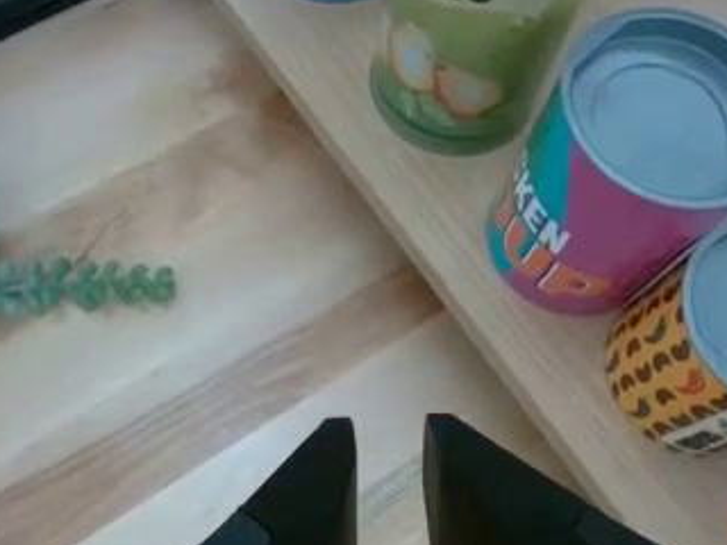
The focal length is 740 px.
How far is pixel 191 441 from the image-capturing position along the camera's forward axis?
28.5cm

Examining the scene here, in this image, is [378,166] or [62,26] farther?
[62,26]

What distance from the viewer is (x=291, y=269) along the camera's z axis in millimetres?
318

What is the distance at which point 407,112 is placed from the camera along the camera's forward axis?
0.28 metres

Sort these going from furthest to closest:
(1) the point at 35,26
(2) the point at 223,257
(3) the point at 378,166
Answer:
(1) the point at 35,26 → (2) the point at 223,257 → (3) the point at 378,166

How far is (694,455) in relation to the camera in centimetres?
25.6

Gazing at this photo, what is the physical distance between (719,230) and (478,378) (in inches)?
4.49

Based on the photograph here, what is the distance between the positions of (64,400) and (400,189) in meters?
0.16

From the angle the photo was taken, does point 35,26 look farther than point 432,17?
Yes

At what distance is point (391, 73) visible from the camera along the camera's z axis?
0.906 ft

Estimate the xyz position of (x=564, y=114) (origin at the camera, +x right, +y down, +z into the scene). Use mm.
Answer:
(56, -44, 213)

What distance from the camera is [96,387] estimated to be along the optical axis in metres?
0.29

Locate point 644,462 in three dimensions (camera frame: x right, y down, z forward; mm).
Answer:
(96, 65, 254)

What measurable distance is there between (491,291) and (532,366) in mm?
31

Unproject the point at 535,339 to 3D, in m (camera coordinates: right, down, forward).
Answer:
(0.061, 0.025, 0.269)

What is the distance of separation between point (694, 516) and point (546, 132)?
0.14 metres

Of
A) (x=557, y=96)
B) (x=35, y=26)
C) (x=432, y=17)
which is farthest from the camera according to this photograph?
(x=35, y=26)

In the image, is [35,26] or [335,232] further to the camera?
[35,26]

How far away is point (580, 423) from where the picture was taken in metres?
0.26

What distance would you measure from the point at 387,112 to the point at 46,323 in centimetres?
16.4

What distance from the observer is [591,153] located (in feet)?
0.68

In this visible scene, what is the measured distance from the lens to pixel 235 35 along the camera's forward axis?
1.194 ft

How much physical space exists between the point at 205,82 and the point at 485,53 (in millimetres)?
158
